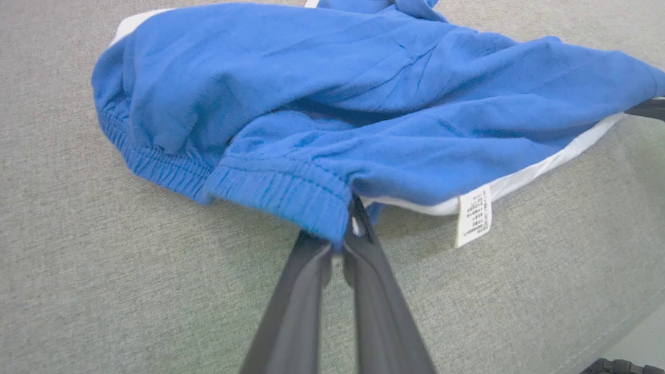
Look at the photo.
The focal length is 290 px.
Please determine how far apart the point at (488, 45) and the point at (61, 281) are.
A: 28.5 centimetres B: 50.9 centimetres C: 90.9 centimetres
A
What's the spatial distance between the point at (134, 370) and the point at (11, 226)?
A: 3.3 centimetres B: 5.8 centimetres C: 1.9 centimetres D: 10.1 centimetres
D
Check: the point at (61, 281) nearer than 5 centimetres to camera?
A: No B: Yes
A
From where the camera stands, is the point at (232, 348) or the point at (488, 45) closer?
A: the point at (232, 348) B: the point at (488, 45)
A
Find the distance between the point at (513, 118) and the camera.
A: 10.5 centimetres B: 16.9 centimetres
B
